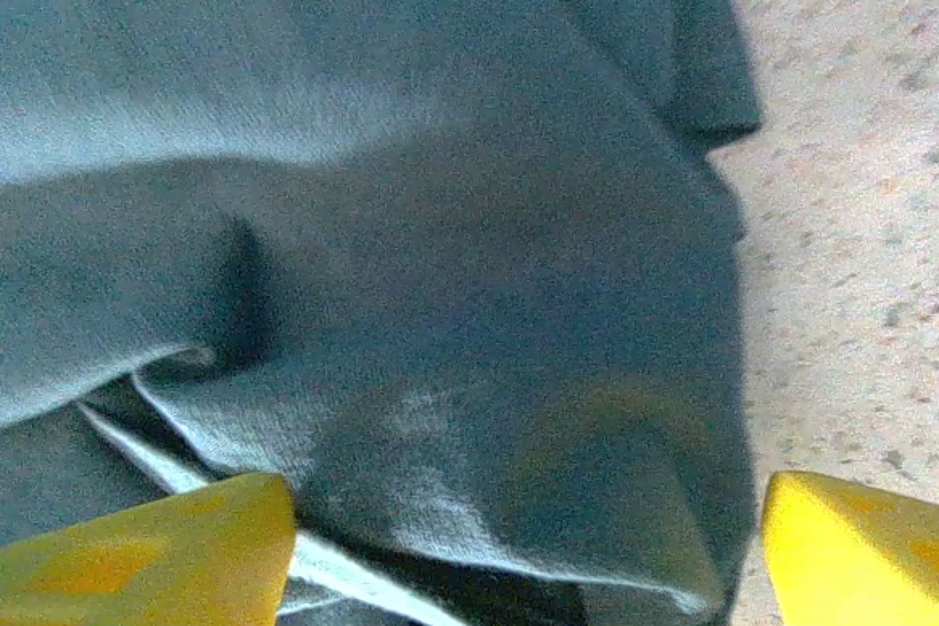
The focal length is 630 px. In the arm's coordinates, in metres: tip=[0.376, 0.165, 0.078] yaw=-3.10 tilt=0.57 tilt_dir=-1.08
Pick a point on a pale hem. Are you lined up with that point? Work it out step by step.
Pale hem: at (355, 573)
Spot straight below the gripper: (527, 503)
Offset right in the image ~ -0.025 m
Offset up in the image ~ -0.011 m
Image right, in the arm's axes = (cos(yaw), sin(yaw)) = (cos(-3.10), sin(-3.10)) = (-0.999, -0.042)
Image up, in the arm's axes = (-sin(yaw), cos(yaw)) = (0.042, -0.999)
Move = offset right * image right + offset up * image up = -0.025 * (-0.999, -0.042) + (-0.011) * (0.042, -0.999) = (0.025, 0.012) m
Goal = tip + move = (0.376, 0.165) + (0.025, 0.012) = (0.401, 0.177) m
Length of the move = sqrt(0.025**2 + 0.012**2) = 0.028 m
Lined up (within 0.02 m)? 0.028 >= 0.02, so no
